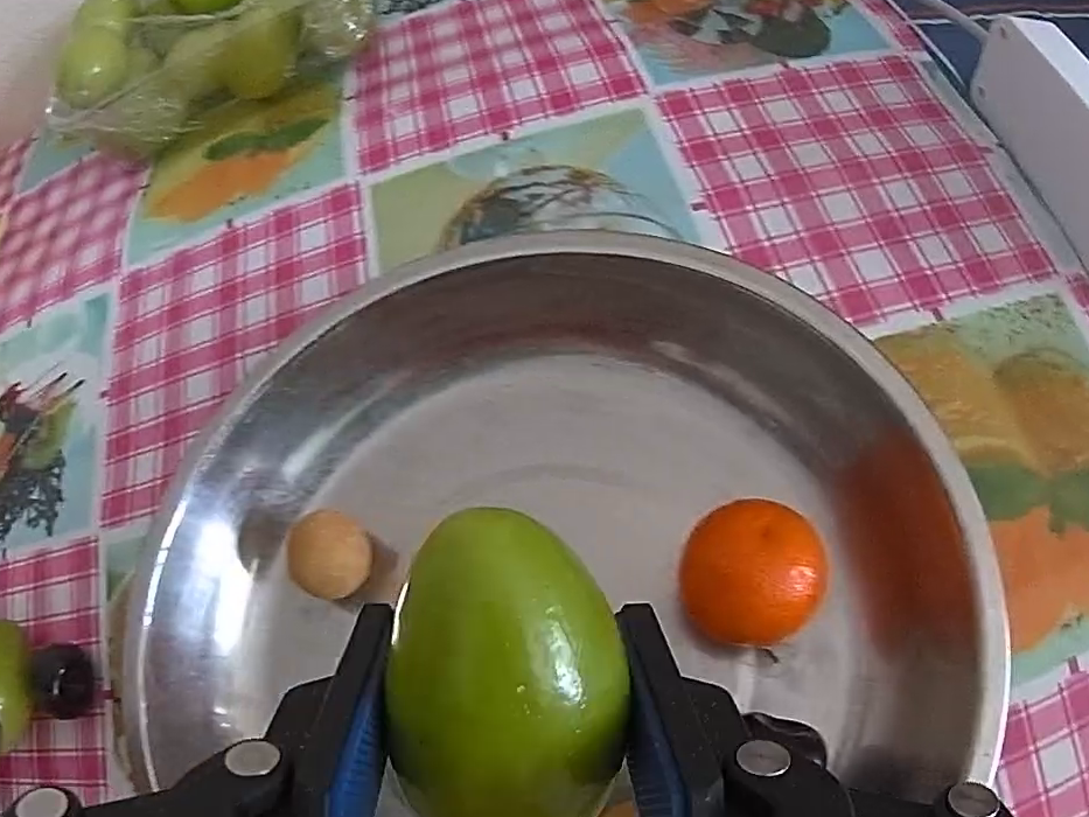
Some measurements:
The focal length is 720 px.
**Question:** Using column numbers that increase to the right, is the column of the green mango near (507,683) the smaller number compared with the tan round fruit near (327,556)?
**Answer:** no

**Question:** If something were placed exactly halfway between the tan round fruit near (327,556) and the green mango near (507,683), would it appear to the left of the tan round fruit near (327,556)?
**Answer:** no

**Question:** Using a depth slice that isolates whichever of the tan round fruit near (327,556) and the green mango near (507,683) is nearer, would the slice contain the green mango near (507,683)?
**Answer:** yes

